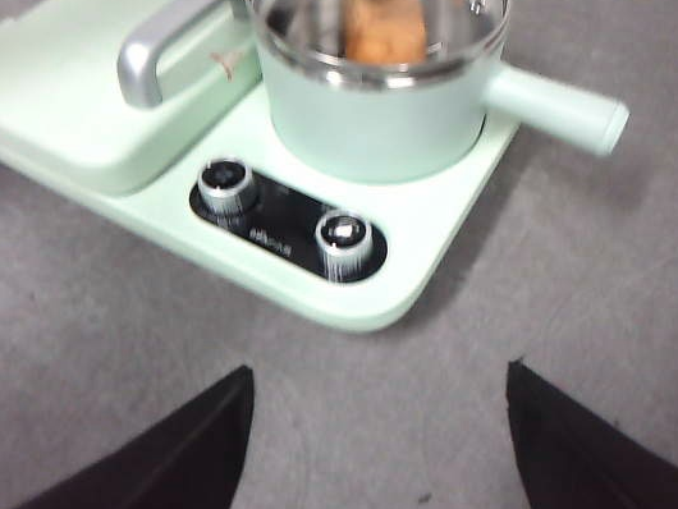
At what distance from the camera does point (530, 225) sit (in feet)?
1.37

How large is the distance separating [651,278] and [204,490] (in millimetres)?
378

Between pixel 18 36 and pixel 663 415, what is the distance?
0.49 m

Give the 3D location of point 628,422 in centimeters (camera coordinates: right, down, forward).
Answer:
(17.2, 10.0, 33.6)

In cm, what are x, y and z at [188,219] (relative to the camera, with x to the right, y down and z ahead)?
(-9.3, -2.2, 36.5)

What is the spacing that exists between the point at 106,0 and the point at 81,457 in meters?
0.32

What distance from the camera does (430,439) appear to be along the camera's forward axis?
1.105 feet

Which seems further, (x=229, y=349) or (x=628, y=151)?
(x=628, y=151)

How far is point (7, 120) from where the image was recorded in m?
0.38

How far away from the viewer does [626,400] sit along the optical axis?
1.127 ft

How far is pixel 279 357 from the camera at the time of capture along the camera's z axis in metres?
0.37

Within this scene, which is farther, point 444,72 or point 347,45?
point 347,45

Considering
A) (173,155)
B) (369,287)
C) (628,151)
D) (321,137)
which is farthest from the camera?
(628,151)

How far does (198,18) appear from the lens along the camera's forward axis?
1.220ft

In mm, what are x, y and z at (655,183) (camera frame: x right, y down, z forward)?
(247, -56, 437)

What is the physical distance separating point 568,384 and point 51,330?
33.0 cm

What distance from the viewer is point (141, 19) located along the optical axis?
1.393 ft

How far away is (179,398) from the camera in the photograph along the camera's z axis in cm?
35.8

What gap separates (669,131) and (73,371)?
484 mm

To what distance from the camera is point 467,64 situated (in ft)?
1.03

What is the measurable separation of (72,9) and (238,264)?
24.6 cm

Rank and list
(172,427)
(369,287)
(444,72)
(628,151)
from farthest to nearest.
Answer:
1. (628,151)
2. (369,287)
3. (444,72)
4. (172,427)
